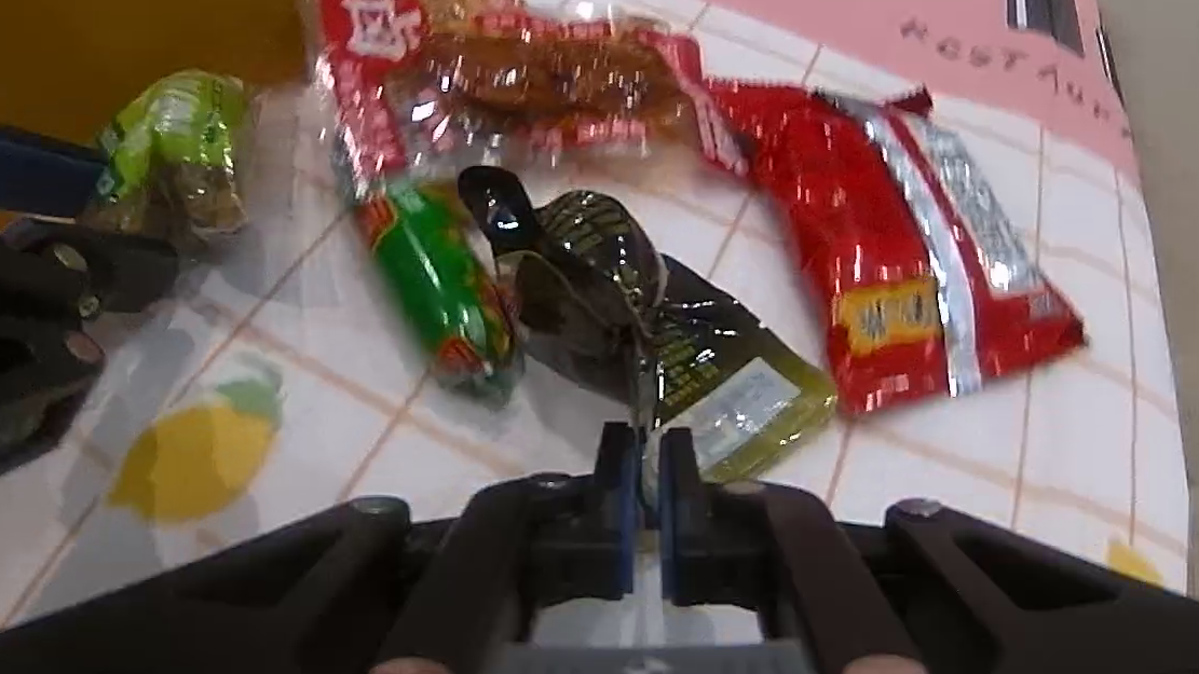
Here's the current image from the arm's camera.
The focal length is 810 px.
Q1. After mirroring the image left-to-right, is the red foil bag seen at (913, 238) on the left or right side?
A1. Left

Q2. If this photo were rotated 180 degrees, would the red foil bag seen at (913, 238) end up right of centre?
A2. No

